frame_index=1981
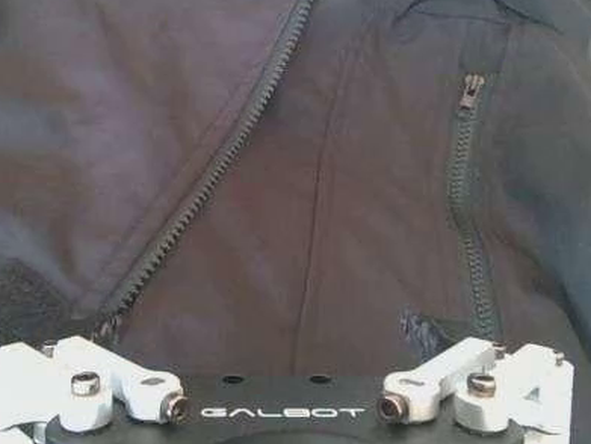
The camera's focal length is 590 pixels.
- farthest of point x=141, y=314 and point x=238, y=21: point x=238, y=21
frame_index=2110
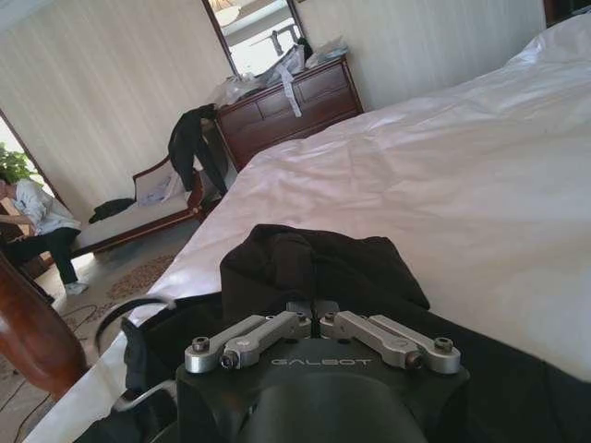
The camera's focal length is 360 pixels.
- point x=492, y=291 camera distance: 34.0 cm
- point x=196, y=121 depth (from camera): 272.6 cm
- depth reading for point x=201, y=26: 316.9 cm
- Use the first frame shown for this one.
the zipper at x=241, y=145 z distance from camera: 27.3 cm
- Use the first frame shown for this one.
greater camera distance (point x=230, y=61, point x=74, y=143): point x=230, y=61
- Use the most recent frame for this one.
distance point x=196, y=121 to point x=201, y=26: 107.0 cm
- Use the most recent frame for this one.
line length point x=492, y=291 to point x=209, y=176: 264.9 cm
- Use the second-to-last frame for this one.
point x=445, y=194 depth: 30.8 cm
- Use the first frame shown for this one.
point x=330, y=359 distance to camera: 24.6 cm
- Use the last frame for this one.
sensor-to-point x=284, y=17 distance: 303.8 cm
